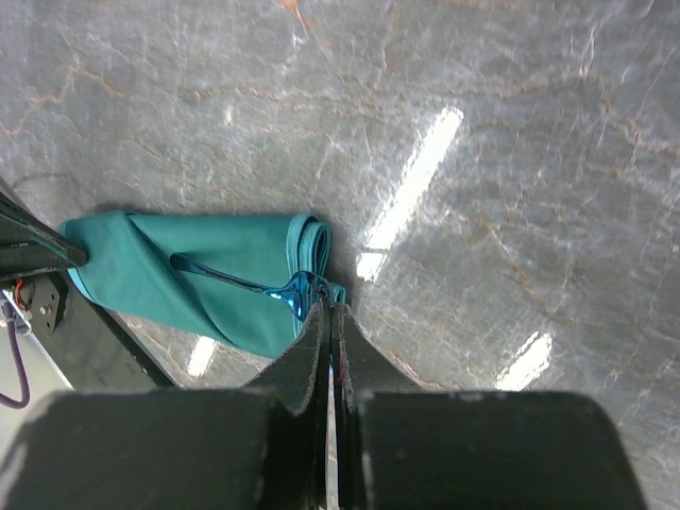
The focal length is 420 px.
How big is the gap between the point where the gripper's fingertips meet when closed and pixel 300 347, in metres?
0.047

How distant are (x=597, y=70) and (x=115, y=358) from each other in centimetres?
43.0

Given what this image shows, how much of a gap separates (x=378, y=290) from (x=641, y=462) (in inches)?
5.47

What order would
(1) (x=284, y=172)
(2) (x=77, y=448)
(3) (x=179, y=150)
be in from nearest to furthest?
(2) (x=77, y=448) < (1) (x=284, y=172) < (3) (x=179, y=150)

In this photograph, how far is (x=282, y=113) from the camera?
0.243 meters

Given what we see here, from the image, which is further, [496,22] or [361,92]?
[361,92]

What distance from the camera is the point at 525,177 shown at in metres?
0.181

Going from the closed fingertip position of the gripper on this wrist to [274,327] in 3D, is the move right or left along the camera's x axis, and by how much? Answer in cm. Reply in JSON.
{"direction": "left", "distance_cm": 3.7}

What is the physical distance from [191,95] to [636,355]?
0.291 metres

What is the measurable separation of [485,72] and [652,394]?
15.3cm

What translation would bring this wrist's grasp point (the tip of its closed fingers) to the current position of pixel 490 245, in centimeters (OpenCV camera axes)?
(7.3, -2.5, 4.5)

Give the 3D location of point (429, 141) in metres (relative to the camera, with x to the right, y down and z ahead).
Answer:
(0.044, -0.055, 0.200)

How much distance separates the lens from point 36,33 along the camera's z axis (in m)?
0.369

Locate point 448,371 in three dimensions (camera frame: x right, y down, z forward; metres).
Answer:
(0.058, 0.060, 0.216)

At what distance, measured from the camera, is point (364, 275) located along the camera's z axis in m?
0.233

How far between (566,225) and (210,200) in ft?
0.717

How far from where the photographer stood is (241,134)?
263mm

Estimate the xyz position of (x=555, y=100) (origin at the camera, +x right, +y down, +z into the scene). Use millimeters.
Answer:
(89, -64, 170)

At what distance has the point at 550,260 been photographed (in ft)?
0.595

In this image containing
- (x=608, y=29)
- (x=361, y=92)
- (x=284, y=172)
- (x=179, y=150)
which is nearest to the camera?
(x=608, y=29)

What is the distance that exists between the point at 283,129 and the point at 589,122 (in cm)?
15.7

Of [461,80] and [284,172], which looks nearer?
[461,80]

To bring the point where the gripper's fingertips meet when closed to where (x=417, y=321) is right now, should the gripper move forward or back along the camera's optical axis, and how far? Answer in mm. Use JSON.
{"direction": "forward", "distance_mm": 72}

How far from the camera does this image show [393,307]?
0.227m

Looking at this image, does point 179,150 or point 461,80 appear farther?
point 179,150

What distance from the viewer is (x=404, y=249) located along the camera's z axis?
218 mm

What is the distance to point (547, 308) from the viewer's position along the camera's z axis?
0.186m
